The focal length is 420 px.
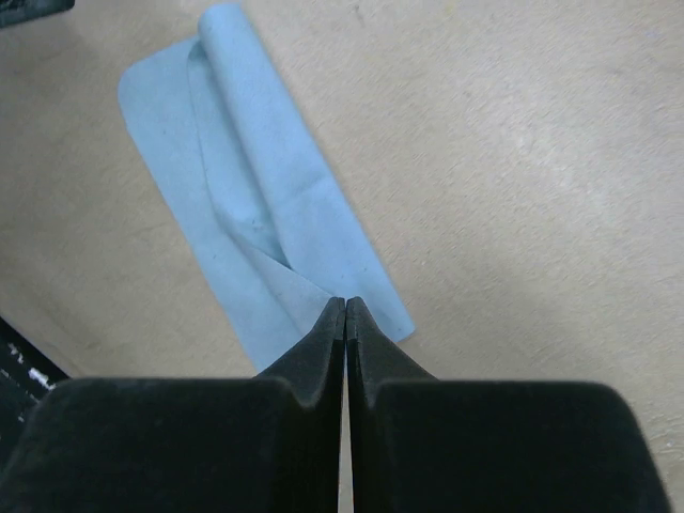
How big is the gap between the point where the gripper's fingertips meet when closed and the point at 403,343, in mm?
37

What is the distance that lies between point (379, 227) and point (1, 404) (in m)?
0.17

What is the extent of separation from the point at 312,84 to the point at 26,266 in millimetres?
135

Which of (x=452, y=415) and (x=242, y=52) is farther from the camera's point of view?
(x=242, y=52)

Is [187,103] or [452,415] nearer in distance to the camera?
[452,415]

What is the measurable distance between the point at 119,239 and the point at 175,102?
5.8 cm

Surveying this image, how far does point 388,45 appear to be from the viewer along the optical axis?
0.15 m

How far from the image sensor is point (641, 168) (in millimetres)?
162

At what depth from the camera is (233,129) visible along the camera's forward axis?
0.518 ft

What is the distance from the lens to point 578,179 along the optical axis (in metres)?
0.16

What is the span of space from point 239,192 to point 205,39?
0.181 feet

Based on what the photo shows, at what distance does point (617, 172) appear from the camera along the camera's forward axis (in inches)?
6.37

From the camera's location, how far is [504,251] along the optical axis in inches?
6.54

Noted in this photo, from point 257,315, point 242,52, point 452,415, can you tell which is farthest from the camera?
point 257,315

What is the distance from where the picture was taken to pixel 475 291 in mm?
169

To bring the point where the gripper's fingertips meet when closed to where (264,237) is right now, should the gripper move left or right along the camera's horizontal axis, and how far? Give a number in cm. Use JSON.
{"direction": "left", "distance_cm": 3.2}

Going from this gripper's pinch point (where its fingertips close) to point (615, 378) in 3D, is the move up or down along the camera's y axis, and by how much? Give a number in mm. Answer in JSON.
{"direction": "down", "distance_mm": 33}

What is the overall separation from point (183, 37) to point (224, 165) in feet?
0.16

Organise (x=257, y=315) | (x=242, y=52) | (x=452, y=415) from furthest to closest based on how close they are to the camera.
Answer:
(x=257, y=315) > (x=242, y=52) > (x=452, y=415)

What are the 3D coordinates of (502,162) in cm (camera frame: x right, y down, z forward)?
(5.9, -3.8, 16.1)

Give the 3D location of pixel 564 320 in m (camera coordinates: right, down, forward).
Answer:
(0.088, 0.024, 0.170)

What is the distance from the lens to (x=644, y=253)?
16.7 cm

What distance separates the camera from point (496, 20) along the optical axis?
0.15 m

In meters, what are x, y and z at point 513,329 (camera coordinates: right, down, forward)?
(0.067, 0.028, 0.171)

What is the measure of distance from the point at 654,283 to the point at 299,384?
163 mm

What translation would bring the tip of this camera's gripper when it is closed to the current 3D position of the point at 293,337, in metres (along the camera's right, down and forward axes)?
(-0.021, 0.014, 0.020)
